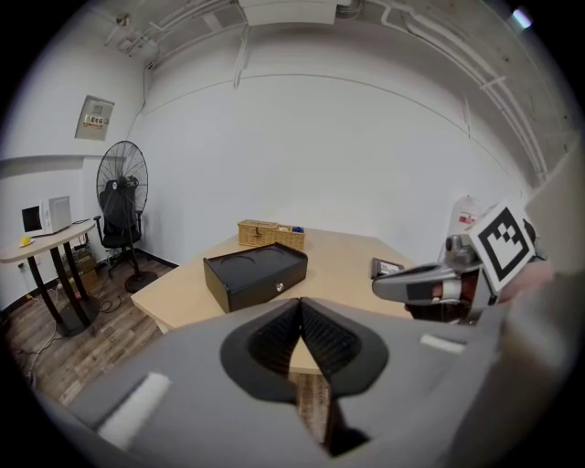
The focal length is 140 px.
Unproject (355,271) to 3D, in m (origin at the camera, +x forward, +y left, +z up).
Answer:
(0.484, -0.228, -0.146)

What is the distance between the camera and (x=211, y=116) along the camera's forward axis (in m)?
0.953

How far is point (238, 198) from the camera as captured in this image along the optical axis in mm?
1108

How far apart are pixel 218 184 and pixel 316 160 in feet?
2.846

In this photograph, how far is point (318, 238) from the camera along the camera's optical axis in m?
0.871

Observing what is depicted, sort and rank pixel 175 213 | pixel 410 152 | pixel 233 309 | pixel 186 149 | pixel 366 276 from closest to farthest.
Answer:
pixel 233 309, pixel 366 276, pixel 410 152, pixel 186 149, pixel 175 213

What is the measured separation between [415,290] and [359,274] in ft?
1.230

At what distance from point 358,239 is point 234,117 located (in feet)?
4.782

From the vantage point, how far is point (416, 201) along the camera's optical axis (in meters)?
0.936

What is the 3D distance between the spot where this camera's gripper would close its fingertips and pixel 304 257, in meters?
0.281

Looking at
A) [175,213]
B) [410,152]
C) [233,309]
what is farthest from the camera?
[175,213]

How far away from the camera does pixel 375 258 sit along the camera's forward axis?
1.923 ft

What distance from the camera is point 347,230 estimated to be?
1072 millimetres

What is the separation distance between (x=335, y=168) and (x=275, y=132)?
56.3cm

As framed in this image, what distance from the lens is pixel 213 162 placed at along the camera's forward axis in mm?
1055

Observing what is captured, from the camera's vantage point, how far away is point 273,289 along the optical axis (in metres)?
0.300

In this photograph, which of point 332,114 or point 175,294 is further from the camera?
point 332,114

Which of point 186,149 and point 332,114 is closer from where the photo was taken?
point 332,114

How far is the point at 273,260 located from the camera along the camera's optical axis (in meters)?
0.358

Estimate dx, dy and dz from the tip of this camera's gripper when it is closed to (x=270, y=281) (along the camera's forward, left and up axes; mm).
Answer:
(176, 61, -54)

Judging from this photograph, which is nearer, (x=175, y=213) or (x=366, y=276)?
(x=366, y=276)

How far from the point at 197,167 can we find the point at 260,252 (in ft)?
4.144

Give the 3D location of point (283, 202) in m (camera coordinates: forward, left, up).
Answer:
(1.075, 0.086, 0.238)

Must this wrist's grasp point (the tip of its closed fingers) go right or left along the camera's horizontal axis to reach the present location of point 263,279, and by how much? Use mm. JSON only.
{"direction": "left", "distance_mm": 72}

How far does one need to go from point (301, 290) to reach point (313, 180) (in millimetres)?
870

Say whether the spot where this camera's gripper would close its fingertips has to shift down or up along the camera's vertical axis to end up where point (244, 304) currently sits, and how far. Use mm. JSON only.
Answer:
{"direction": "down", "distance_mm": 87}

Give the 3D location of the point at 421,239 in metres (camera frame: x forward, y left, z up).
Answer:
(1.003, -1.174, -0.070)
